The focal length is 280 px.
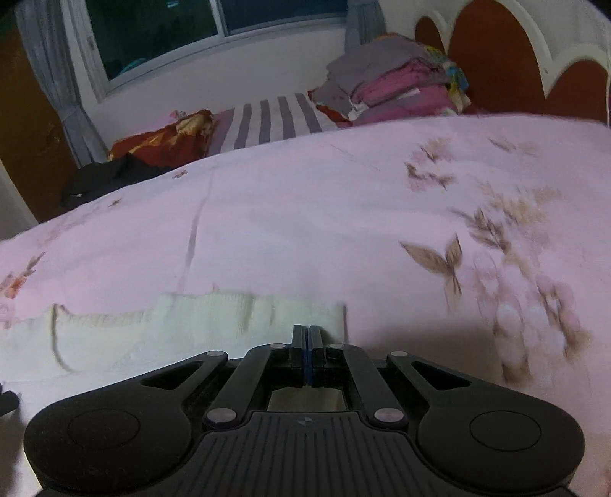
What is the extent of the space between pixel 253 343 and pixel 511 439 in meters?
0.147

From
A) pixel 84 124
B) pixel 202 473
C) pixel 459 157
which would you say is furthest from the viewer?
pixel 84 124

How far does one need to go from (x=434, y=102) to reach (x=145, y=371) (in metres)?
1.175

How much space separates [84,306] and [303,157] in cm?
27.6

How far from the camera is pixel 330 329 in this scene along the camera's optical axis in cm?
16.7

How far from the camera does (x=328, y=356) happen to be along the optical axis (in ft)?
0.335

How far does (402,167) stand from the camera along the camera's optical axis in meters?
0.266

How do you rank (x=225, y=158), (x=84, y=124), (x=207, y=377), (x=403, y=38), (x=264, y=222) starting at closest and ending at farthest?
1. (x=207, y=377)
2. (x=264, y=222)
3. (x=225, y=158)
4. (x=403, y=38)
5. (x=84, y=124)

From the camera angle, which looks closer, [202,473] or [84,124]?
[202,473]

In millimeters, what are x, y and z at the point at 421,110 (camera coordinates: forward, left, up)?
(894, -432, 582)

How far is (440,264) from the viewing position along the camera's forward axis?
0.610 feet

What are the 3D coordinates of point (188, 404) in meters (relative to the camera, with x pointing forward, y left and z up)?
(0.061, 0.030, -0.035)

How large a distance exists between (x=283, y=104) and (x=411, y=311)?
1.445 metres

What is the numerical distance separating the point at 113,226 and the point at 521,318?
1.325 feet

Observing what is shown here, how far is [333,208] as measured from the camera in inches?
9.40

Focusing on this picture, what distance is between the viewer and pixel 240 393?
2.59 inches

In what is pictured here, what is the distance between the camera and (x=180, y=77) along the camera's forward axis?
1285 mm

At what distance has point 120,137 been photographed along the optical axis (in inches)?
55.79

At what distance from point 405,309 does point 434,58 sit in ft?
4.006

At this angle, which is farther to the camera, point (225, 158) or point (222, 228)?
point (225, 158)

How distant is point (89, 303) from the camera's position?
20.8cm

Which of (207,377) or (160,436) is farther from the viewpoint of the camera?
(207,377)

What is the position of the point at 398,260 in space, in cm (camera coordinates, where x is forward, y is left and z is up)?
(19.4, -6.5, 0.4)
